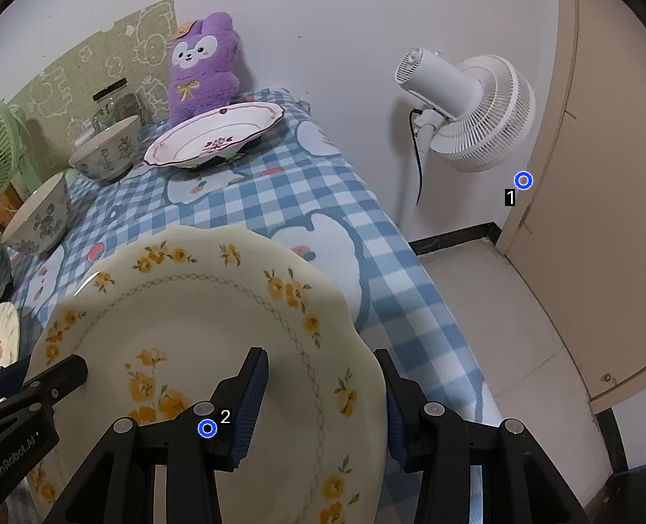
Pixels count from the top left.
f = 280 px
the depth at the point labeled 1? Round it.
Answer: ~84cm.
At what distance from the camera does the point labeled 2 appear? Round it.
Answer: ~6cm.
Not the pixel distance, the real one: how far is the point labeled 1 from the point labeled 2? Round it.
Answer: ~119cm.
